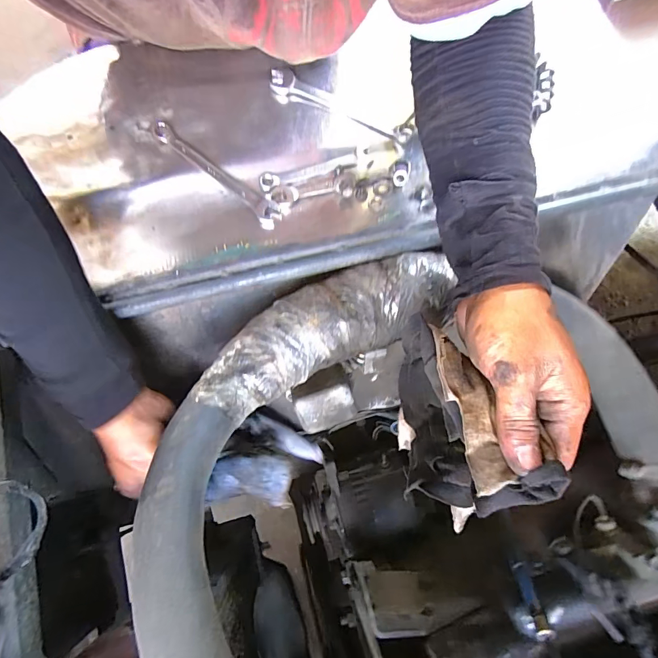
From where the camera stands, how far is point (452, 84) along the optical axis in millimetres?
294

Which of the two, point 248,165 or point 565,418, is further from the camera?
point 248,165

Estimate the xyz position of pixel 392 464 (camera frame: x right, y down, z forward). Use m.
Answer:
(0.090, 0.193, 0.556)

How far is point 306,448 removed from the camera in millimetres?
508

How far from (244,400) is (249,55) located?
37.6 centimetres

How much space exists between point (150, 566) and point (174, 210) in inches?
12.40

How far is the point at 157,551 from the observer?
261 mm

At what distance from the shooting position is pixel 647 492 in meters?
0.384

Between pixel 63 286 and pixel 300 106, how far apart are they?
305 mm

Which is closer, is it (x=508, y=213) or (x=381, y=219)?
(x=508, y=213)

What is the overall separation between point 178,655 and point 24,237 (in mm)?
291

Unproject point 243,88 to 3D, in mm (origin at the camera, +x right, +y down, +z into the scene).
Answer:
(-94, -264, 429)

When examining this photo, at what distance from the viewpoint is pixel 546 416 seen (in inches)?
9.64

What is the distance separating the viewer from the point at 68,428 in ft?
1.482

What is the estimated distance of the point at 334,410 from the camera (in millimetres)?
425

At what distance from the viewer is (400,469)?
1.815ft

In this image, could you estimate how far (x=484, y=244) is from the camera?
0.259m

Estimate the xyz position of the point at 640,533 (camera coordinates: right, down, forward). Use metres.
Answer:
(0.302, 0.198, 0.378)

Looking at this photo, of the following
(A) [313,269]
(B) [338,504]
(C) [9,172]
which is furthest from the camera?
(B) [338,504]

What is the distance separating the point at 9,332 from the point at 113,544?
1.466 ft

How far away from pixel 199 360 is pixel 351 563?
30.4cm

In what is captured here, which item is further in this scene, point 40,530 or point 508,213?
point 40,530

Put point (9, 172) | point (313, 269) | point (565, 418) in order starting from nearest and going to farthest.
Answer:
1. point (565, 418)
2. point (9, 172)
3. point (313, 269)
